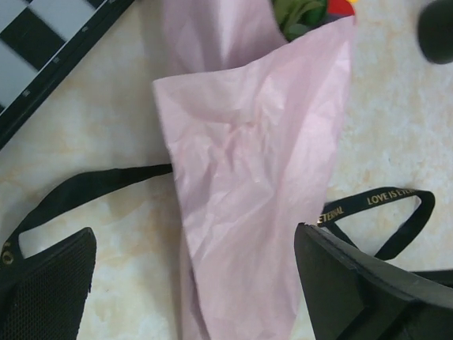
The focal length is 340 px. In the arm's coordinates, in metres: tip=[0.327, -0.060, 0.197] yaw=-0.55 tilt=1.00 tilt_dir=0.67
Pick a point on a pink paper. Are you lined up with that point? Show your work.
Pink paper: pixel (253, 116)
Where the gripper would land, going straight down: (106, 218)
Offset right in the image ≈ 0.083 m
Offset up in the image ≈ 0.078 m
Image right, in the arm's axes = (cos(yaw), sin(yaw)) = (cos(-0.55), sin(-0.55)) = (0.853, -0.523)
Image up, in the arm's axes = (-sin(yaw), cos(yaw)) = (0.523, 0.853)
Move = offset right × image right + offset up × image up = 0.083 × (0.853, -0.523) + 0.078 × (0.523, 0.853) = (0.112, 0.023) m
New position = tip + move = (0.327, -0.060) + (0.112, 0.023) = (0.439, -0.037) m
Length of the move = √(0.112² + 0.023²) = 0.114 m
Lined up (within 0.02 m)? 0.114 ≥ 0.02, so no
